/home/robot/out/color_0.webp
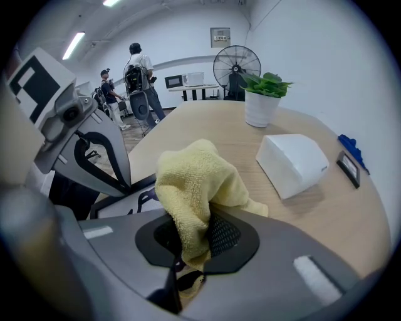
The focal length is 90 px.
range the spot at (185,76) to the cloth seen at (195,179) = 215cm
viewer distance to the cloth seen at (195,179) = 8cm
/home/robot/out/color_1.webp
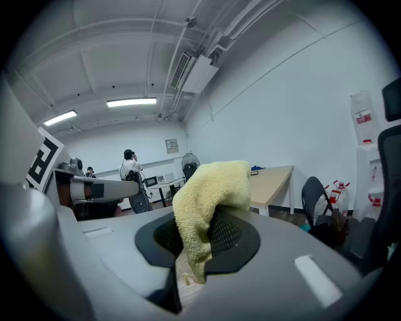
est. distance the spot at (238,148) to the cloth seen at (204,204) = 187cm
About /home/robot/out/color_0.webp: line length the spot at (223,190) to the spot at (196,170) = 4cm
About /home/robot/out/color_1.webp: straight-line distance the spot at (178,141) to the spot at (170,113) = 113cm
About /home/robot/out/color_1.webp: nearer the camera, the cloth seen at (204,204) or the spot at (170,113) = The cloth seen at (204,204)
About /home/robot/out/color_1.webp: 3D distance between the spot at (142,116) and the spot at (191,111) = 172cm
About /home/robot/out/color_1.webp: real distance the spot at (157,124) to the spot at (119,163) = 197cm
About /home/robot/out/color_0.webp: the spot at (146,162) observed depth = 18cm
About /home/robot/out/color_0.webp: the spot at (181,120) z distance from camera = 32cm
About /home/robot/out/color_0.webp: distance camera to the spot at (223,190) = 9cm
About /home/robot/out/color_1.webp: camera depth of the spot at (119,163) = 261cm
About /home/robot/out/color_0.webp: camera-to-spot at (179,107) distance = 44cm
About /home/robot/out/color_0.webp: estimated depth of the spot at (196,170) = 8cm
